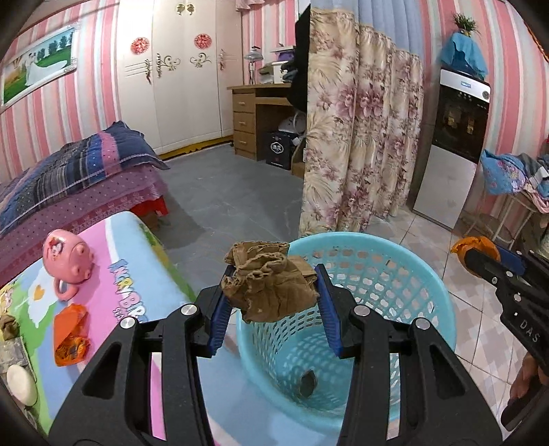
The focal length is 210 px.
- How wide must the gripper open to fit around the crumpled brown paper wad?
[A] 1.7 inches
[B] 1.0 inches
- [A] 1.7 inches
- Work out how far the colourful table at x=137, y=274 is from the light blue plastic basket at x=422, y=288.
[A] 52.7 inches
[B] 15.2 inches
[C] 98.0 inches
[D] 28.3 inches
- [B] 15.2 inches
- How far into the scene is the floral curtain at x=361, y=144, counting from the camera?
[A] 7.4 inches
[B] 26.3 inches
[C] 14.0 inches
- [B] 26.3 inches
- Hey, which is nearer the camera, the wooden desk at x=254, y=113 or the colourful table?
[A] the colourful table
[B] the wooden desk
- [A] the colourful table
